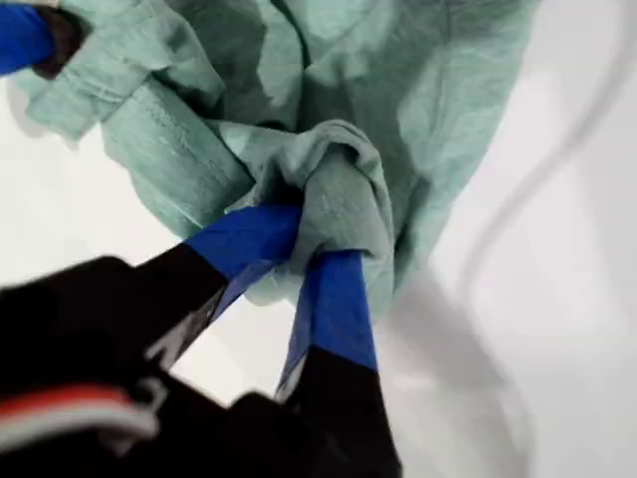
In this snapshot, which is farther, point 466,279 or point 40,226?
point 40,226

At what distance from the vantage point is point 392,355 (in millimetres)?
227

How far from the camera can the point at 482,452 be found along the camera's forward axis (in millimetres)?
222

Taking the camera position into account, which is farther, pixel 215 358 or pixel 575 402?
pixel 215 358

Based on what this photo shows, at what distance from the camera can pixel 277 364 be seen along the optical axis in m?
0.281

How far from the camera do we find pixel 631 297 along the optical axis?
176 millimetres

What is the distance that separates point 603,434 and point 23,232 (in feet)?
1.145

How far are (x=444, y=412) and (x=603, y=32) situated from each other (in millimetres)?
164

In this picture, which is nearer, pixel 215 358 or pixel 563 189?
pixel 563 189

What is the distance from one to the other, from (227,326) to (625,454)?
20.2cm

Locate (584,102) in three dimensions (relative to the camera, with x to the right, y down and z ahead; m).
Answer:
(0.088, -0.045, 0.161)

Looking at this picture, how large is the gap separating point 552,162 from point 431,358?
0.321 ft

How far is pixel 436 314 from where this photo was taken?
0.694 feet

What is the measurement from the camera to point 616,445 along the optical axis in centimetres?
19.5

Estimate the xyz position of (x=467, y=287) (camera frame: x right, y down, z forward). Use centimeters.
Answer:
(6.2, 2.0, 20.1)

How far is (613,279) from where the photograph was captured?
0.177m

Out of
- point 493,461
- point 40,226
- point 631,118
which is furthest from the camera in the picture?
point 40,226

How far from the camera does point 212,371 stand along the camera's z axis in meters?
0.307

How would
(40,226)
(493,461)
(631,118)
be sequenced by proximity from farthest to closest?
(40,226) > (493,461) > (631,118)

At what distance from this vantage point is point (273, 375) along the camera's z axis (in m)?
0.286

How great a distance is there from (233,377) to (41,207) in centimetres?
16.3

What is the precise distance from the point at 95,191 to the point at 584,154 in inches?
9.88

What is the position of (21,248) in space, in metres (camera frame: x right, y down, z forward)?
(-0.202, 0.006, 0.338)
